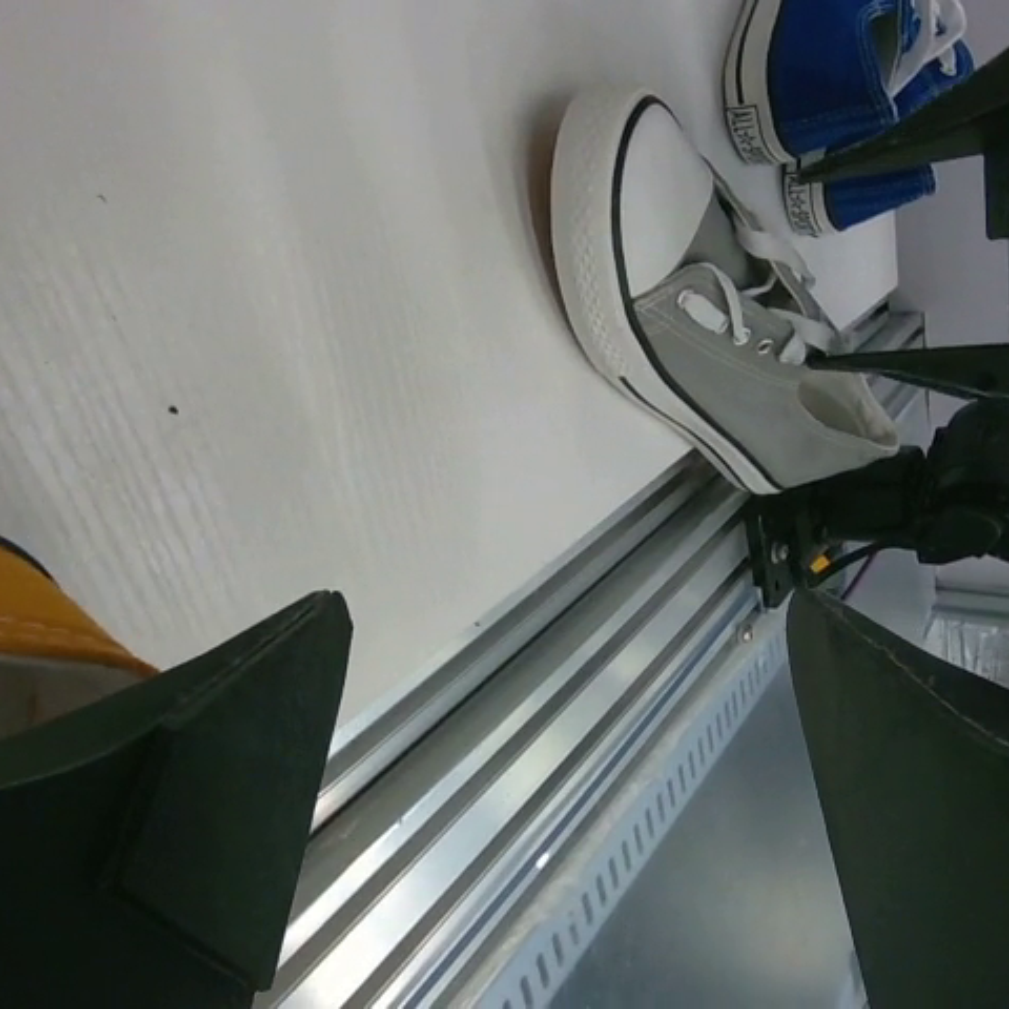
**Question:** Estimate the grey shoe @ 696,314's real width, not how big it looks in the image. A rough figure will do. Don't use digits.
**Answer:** Nine centimetres.

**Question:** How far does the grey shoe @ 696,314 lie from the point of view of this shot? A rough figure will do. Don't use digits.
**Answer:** Thirty-two centimetres.

